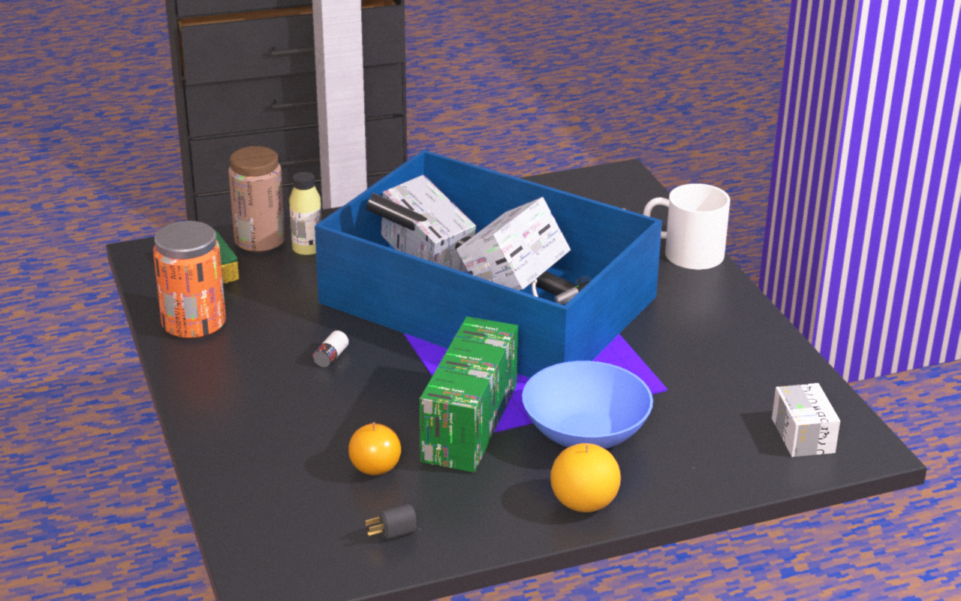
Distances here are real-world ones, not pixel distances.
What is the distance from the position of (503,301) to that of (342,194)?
5.634 ft

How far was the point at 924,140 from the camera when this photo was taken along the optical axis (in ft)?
10.41

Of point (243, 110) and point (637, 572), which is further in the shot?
point (243, 110)

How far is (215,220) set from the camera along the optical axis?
384.8 cm

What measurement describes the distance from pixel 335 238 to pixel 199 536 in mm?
491

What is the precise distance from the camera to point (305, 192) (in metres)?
2.30

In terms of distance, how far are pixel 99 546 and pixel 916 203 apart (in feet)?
5.57

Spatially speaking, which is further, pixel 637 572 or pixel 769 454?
pixel 637 572

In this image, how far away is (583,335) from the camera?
2073 millimetres

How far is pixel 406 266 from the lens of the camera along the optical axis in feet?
6.94

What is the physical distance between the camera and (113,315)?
3647 millimetres

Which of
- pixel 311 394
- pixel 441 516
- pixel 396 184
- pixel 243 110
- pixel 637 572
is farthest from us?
pixel 243 110

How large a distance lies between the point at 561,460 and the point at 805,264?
159.6 centimetres

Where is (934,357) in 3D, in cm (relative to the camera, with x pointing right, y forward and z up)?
(96.2, 349.2, -12.0)

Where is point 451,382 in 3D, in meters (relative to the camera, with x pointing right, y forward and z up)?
(-0.034, 1.917, -0.096)

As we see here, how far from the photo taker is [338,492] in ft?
6.22

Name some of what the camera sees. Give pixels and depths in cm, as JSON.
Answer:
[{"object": "plug", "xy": [393, 522], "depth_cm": 180.8}, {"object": "box", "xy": [432, 232], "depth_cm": 216.6}]

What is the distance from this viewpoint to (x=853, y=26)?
9.815 ft
